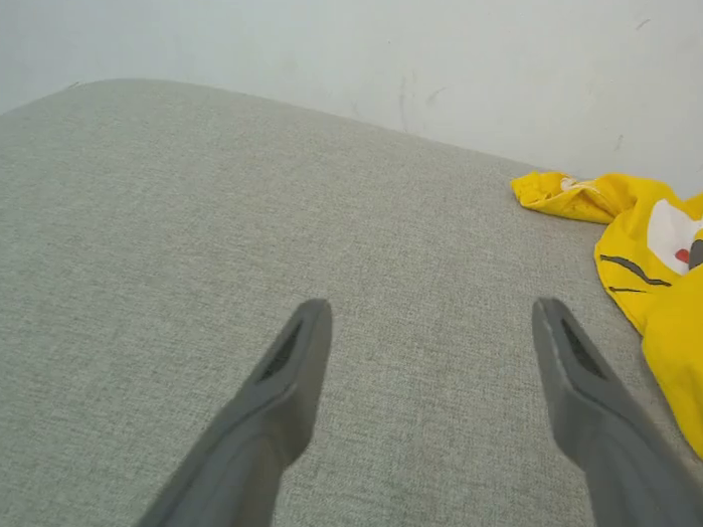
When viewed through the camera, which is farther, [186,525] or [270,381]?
[270,381]

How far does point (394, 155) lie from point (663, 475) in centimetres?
35.5

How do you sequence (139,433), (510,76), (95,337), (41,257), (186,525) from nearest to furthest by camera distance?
(186,525) < (139,433) < (95,337) < (41,257) < (510,76)

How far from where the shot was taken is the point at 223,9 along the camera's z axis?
23.55 inches

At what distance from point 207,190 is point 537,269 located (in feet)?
0.669

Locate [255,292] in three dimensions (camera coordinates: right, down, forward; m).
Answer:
(-0.044, 0.014, 0.251)

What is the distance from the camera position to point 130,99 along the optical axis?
0.453m

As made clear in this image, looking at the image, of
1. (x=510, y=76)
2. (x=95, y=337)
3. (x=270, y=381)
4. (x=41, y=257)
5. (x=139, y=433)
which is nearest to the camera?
(x=270, y=381)

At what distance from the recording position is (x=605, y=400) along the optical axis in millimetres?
71

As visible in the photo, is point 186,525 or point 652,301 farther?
point 652,301

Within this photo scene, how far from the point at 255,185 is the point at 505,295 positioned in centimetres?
17.2

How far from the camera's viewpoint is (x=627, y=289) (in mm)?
259

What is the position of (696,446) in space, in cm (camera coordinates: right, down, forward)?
(13.8, 7.5, 18.2)

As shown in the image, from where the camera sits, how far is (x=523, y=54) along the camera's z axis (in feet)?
1.701

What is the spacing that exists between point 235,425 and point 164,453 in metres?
0.133

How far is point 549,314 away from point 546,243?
226 mm

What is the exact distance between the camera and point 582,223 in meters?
0.328

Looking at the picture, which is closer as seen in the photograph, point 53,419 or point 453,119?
point 53,419

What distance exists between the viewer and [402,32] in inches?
21.56

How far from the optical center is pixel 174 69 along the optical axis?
66.4 cm

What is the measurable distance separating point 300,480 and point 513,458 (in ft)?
0.260

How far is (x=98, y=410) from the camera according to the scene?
0.674ft

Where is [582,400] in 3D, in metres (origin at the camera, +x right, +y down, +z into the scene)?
(0.035, 0.021, 0.073)
